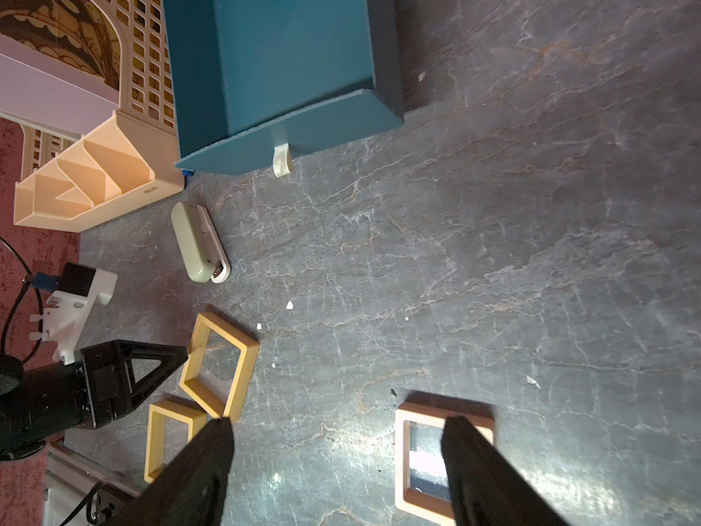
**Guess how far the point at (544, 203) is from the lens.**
23.4 centimeters

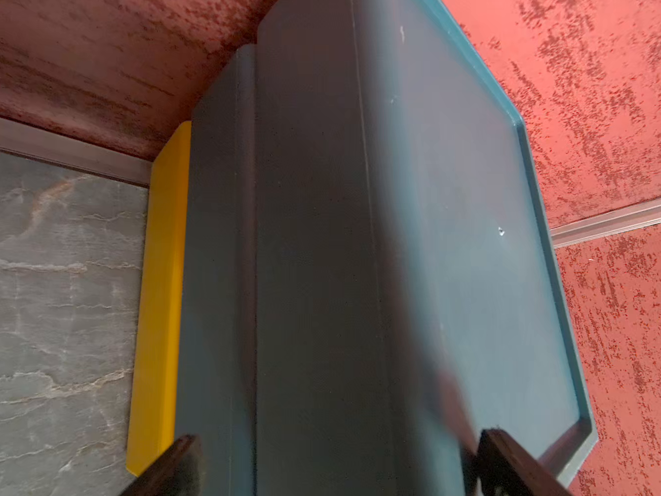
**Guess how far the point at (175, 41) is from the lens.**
19.5 centimeters

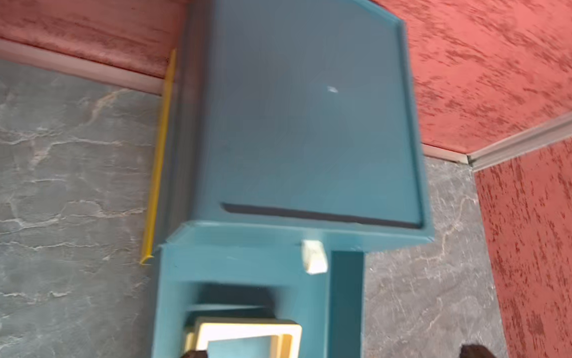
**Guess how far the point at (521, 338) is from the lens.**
62.9 centimeters

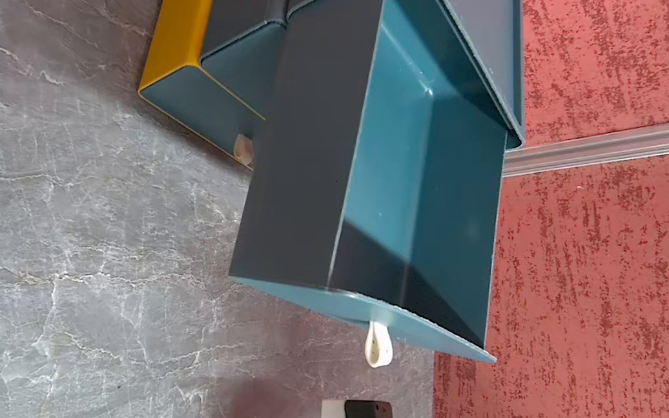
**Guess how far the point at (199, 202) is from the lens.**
37.3 centimeters

